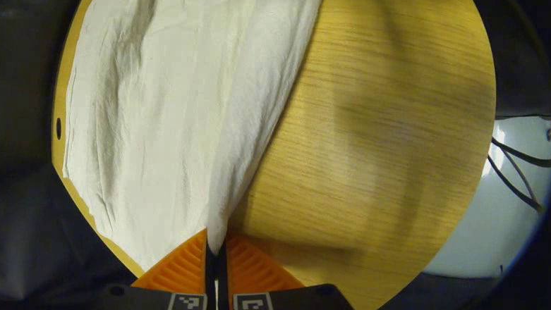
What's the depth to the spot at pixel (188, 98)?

~5.4 inches

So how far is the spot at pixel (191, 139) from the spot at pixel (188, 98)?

~1.3 inches

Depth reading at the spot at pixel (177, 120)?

~5.7 inches

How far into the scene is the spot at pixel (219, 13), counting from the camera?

~4.6 inches

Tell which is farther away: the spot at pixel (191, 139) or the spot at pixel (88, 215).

The spot at pixel (88, 215)

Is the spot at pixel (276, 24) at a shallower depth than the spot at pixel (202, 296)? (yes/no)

No

